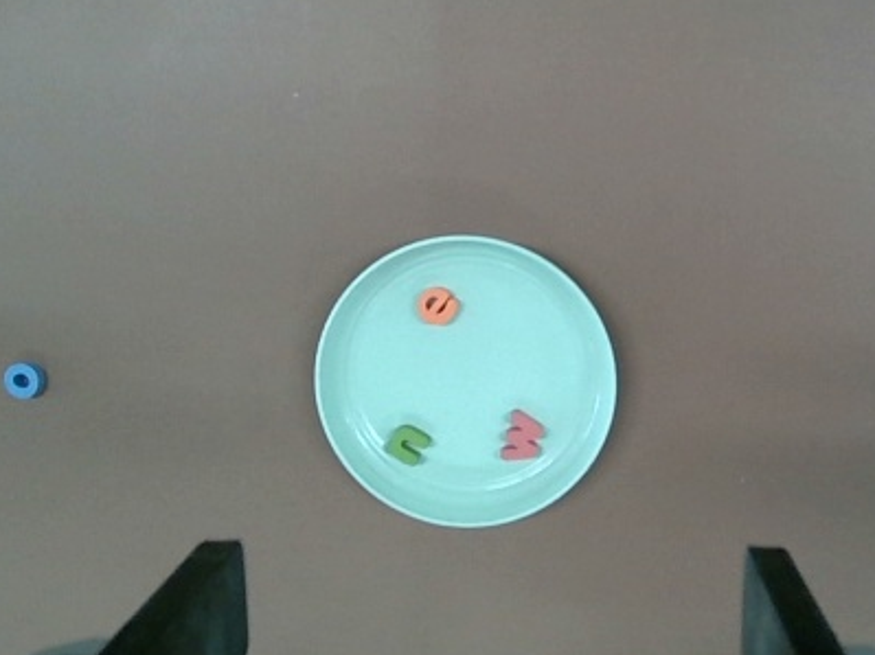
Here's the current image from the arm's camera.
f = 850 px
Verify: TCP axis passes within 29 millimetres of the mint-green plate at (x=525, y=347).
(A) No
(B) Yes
A
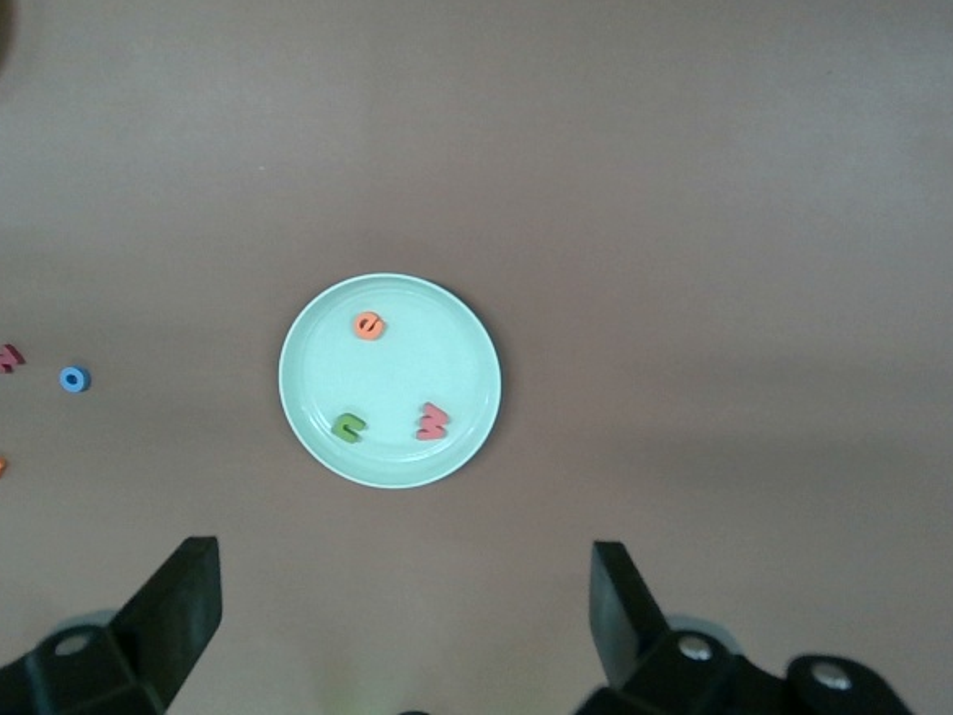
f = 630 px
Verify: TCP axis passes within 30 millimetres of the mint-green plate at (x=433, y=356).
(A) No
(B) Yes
B
